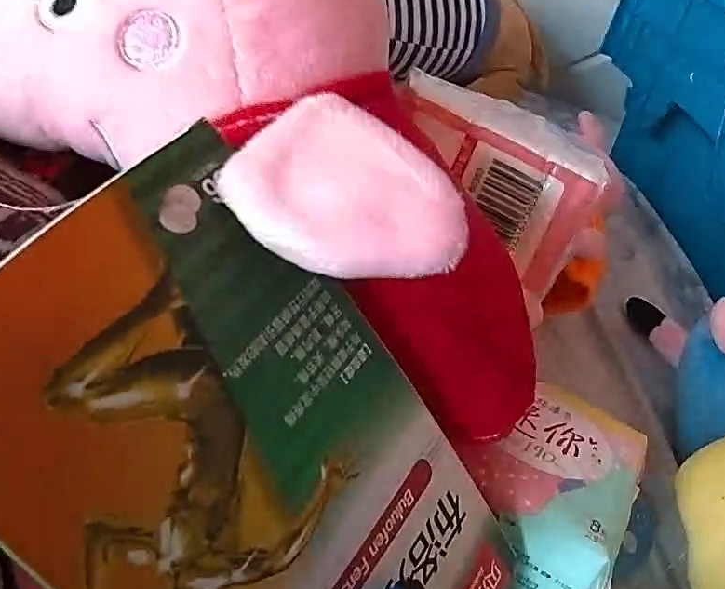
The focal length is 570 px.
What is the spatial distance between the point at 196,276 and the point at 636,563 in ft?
0.754

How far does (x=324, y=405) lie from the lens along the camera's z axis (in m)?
0.102

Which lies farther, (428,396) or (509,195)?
(509,195)

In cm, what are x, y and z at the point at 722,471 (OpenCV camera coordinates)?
(14.3, 5.5, 18.2)

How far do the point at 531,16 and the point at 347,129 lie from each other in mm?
624

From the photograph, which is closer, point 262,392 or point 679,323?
point 262,392

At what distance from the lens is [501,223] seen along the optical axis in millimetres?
189

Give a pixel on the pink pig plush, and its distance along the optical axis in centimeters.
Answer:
(196, 26), 10.9 centimeters

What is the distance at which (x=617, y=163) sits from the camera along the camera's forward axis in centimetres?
52.1

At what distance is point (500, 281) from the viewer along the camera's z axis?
148mm

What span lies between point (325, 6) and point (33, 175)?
0.282 ft

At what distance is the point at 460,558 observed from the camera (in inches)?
5.02

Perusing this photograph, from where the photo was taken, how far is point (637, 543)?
22.0 cm

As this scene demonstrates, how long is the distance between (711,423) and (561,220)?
0.144 m

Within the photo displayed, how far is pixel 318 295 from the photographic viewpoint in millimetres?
106

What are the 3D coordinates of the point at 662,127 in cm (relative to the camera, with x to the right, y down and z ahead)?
(26.0, -15.6, 43.0)

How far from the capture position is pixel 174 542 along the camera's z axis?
7.6cm

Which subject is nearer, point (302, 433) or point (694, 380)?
point (302, 433)

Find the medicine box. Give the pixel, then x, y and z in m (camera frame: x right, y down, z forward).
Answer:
(196, 463), at (-0.025, 0.025, 0.081)
